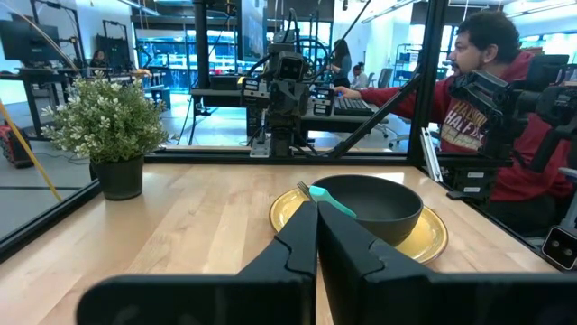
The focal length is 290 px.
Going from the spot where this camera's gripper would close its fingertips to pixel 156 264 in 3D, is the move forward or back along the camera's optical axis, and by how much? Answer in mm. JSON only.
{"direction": "forward", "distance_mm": 266}

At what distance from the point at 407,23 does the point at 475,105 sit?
162.49 inches

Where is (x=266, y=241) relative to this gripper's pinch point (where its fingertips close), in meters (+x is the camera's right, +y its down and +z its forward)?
(-0.046, 0.093, 0.321)

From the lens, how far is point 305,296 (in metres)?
0.036

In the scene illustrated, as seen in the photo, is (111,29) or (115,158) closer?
(115,158)

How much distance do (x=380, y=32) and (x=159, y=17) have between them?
327.6 cm

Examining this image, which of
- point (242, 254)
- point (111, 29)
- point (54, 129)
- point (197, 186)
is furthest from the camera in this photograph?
point (111, 29)

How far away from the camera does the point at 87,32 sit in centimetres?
379.7

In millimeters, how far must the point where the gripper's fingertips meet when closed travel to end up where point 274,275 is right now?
56

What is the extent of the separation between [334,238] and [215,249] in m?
0.365

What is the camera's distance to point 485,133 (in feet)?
2.623

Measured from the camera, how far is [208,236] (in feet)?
1.435

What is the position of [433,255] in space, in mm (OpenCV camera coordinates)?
(180, 115, 368)

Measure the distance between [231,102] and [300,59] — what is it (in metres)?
0.633

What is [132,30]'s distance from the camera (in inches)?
163.40

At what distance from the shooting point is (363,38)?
14.946ft

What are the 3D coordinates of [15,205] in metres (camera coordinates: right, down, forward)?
(-1.992, 0.288, 2.092)

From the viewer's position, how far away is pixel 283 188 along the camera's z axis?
2.027 ft

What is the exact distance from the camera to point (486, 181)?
0.786m

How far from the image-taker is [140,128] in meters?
0.486

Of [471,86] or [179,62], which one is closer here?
[471,86]

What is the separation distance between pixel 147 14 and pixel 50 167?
255.3 centimetres

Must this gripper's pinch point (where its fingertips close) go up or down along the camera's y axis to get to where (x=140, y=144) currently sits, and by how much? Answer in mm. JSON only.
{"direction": "up", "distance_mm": 54}

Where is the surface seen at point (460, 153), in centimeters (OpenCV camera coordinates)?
(51.5, -3.8, 88.2)

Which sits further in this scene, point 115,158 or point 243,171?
point 243,171

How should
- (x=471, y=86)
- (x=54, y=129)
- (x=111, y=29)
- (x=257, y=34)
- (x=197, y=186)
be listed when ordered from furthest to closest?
(x=111, y=29) > (x=257, y=34) > (x=471, y=86) > (x=197, y=186) > (x=54, y=129)

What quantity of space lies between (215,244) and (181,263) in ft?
0.181
